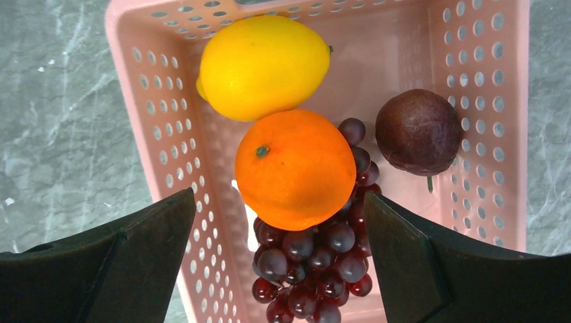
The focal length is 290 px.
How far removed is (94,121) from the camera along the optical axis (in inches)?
9.40

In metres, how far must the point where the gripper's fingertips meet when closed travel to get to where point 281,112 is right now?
0.055

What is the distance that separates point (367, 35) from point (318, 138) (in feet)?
0.365

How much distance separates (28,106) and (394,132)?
0.945ft

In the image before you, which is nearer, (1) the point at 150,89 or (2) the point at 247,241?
(1) the point at 150,89

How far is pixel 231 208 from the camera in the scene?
0.830 ft

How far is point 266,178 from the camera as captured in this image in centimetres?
16.1

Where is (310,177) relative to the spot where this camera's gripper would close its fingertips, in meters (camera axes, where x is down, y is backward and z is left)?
(-0.009, -0.010, -0.016)

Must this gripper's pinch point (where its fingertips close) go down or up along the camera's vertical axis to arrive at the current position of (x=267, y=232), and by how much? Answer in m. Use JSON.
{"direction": "down", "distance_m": 0.030}

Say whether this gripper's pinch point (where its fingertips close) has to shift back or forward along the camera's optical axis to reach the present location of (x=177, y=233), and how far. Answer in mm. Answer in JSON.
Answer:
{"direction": "back", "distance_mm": 23}

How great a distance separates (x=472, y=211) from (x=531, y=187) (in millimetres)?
91

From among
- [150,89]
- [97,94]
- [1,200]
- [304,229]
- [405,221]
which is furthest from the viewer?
[1,200]

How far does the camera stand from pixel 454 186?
0.226m

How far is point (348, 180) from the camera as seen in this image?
171mm

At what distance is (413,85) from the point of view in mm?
229

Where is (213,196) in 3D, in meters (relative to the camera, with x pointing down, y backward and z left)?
(0.030, -0.240, 0.064)

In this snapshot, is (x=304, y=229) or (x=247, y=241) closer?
(x=304, y=229)

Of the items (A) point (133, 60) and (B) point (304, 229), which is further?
(B) point (304, 229)

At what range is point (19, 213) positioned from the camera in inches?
10.14

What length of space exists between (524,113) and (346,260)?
0.437ft

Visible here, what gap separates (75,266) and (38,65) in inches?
9.53

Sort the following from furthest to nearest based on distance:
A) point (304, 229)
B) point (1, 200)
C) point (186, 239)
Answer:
point (1, 200) > point (304, 229) > point (186, 239)

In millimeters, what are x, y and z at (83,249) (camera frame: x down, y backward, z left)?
(23, -73, 52)

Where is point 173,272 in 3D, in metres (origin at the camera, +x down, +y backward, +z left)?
(0.047, -0.122, 0.049)

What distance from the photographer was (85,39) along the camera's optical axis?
0.224 metres

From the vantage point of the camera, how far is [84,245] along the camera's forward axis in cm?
7.6

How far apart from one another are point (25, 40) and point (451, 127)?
0.319 meters
